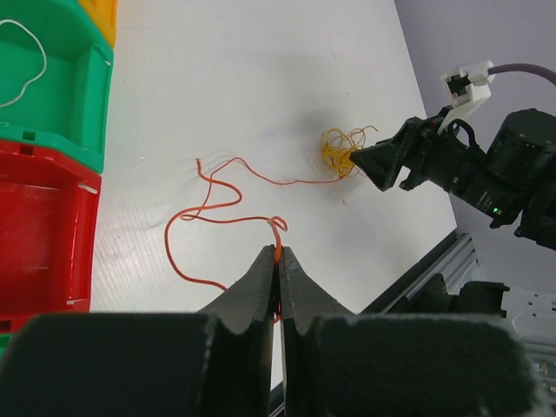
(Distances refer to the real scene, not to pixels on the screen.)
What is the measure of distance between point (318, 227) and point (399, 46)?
500 mm

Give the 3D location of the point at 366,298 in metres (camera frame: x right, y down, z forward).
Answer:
(0.142, 0.140, 0.562)

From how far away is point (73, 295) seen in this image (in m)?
0.261

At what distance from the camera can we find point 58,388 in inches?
1.15

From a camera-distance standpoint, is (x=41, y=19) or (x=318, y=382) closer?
(x=318, y=382)

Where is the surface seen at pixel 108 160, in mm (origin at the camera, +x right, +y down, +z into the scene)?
(-167, -52, 328)

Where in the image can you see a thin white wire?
(45, 62)

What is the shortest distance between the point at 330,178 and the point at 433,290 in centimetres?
35.4

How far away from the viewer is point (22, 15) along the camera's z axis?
0.263 metres

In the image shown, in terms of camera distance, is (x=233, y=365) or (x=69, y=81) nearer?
(x=233, y=365)

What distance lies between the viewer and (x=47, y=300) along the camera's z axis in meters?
0.261

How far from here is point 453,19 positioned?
74.1 cm

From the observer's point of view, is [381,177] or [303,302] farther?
[381,177]

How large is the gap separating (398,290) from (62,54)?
0.598 metres

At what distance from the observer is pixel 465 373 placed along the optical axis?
30mm

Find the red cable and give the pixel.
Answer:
(217, 204)

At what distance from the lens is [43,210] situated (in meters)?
0.279

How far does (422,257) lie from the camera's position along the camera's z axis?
699 mm

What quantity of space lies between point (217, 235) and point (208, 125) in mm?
132
